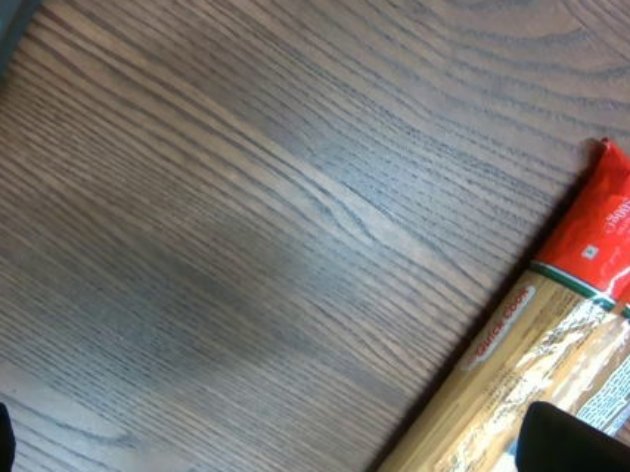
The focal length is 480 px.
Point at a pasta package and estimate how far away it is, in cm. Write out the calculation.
Location: (599, 317)
Edge pixels: (480, 333), (617, 428)
Apparent size = sqrt((617 - 480)**2 + (428 - 333)**2) = 167 px
Actual size ~ 7.9 cm
Depth = focal length * actual size / apparent size = 480 * 7.9 / 167 = 22.7 cm
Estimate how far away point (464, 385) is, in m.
0.230
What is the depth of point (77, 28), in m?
0.214
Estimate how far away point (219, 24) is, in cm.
21.7
